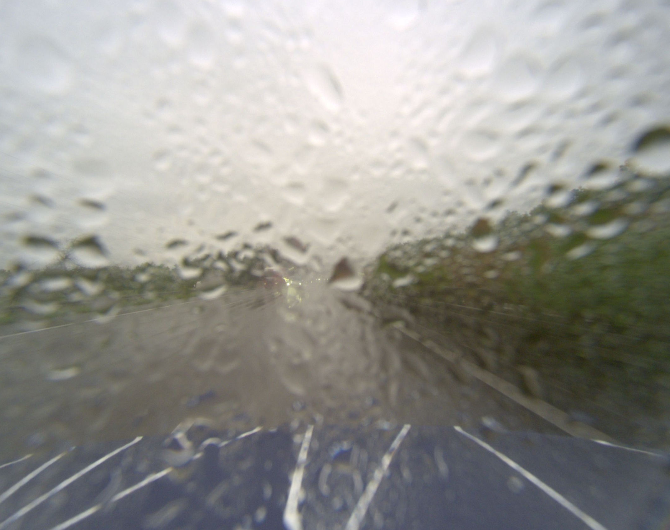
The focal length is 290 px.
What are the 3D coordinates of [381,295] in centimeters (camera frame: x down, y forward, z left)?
(160, 1457, -221)

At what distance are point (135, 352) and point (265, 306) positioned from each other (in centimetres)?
1026

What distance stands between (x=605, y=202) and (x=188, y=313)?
1629 inches

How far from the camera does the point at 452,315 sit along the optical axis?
731 cm

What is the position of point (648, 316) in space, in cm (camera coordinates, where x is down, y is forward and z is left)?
(52, 310, -308)

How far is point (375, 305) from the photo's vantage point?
14.9 meters

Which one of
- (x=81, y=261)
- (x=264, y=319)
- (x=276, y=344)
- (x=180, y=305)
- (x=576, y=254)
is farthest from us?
(x=81, y=261)

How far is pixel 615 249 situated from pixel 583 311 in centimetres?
96

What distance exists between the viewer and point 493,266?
23.4 feet

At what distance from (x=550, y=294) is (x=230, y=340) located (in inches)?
277

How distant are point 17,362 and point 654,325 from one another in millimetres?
10607

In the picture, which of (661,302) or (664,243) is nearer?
(661,302)

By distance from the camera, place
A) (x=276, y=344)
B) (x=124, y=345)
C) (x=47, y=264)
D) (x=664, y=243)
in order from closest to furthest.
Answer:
1. (x=664, y=243)
2. (x=276, y=344)
3. (x=124, y=345)
4. (x=47, y=264)

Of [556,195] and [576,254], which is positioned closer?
[576,254]

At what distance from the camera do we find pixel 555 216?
42082mm

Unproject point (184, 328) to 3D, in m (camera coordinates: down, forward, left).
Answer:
(2.27, 9.69, 5.45)

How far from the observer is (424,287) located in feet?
32.7

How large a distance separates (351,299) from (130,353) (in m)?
16.0

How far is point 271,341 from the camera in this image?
21.2 ft

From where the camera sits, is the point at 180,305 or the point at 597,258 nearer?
the point at 597,258

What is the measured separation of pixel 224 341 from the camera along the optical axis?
752cm

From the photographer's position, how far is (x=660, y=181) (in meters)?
31.2

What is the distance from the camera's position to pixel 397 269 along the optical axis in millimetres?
12809
